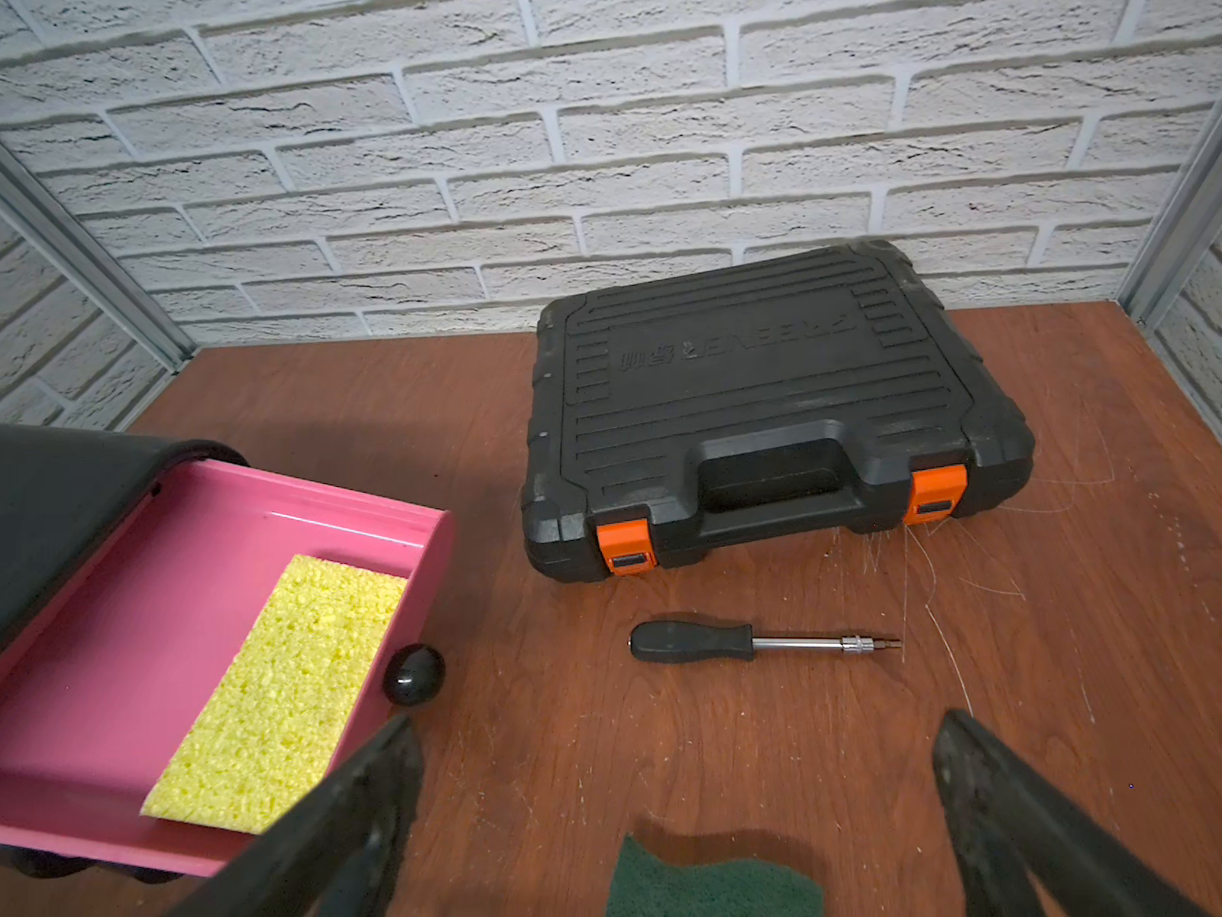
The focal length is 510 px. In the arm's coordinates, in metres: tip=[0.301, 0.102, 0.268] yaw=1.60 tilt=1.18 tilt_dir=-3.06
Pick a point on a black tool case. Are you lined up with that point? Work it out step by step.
Black tool case: at (764, 399)
Spot straight below the gripper: (734, 867)
Offset right in the image ≈ 0.042 m
Offset up in the image ≈ 0.266 m
Image right, in the arm's axes = (cos(yaw), sin(yaw)) = (cos(1.60), sin(1.60)) = (-0.029, 1.000)
Image up, in the arm's axes = (-sin(yaw), cos(yaw)) = (-1.000, -0.029)
Move = offset right · image right + offset up · image up = 0.042 · (-0.029, 1.000) + 0.266 · (-1.000, -0.029) = (-0.267, 0.034) m
Goal = tip + move = (0.301, 0.102) + (-0.267, 0.034) = (0.034, 0.136) m
Distance to move = √((-0.267)² + 0.034²) = 0.269 m
Lined up (within 0.02 m)? 0.269 ≥ 0.02, so no
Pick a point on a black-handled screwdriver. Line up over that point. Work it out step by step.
Black-handled screwdriver: at (662, 641)
Spot straight below the gripper: (734, 867)
Offset right in the image ≈ -0.042 m
Offset up in the image ≈ 0.116 m
Image right, in the arm's axes = (cos(yaw), sin(yaw)) = (cos(1.60), sin(1.60)) = (-0.029, 1.000)
Image up, in the arm's axes = (-sin(yaw), cos(yaw)) = (-1.000, -0.029)
Move = offset right · image right + offset up · image up = -0.042 · (-0.029, 1.000) + 0.116 · (-1.000, -0.029) = (-0.115, -0.045) m
Goal = tip + move = (0.301, 0.102) + (-0.115, -0.045) = (0.186, 0.057) m
Distance to move = √((-0.115)² + (-0.045)²) = 0.123 m
Already lined up (within 0.02 m)? 0.123 ≥ 0.02, so no
